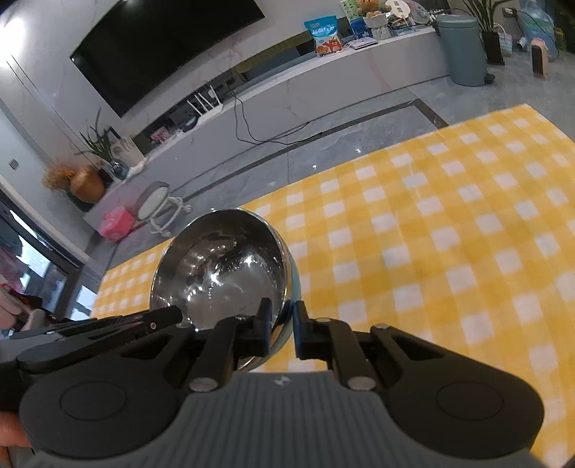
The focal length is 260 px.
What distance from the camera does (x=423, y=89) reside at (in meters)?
1.083

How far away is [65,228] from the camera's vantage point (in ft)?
6.074

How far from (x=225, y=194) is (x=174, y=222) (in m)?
0.352

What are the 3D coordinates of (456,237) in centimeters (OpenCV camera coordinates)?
(18.3, -0.4, 24.2)

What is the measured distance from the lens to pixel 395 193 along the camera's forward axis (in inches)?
12.54

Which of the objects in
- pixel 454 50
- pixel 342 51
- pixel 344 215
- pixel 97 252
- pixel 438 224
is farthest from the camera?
pixel 97 252

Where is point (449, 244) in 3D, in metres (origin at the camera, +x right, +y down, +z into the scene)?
(0.173, 0.004, 0.242)

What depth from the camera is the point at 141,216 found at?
131.8cm

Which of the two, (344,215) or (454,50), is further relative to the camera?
(454,50)

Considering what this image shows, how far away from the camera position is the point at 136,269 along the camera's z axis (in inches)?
20.96

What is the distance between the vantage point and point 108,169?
174.1 cm

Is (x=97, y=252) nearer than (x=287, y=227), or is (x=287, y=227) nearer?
(x=287, y=227)

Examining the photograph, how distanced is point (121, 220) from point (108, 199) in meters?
0.247

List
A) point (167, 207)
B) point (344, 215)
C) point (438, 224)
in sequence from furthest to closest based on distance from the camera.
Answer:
point (167, 207) > point (344, 215) > point (438, 224)

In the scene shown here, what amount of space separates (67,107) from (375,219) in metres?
2.178

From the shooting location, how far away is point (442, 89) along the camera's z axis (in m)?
1.011

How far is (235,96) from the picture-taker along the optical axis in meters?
1.380

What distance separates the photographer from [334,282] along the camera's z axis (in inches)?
11.31

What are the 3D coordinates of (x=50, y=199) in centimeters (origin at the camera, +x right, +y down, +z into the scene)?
(-204.8, -36.1, 172.0)

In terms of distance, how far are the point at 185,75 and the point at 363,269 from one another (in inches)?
62.94

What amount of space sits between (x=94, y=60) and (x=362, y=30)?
1.588 meters

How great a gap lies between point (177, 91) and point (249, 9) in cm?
68.5

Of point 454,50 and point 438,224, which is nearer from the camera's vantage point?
point 438,224
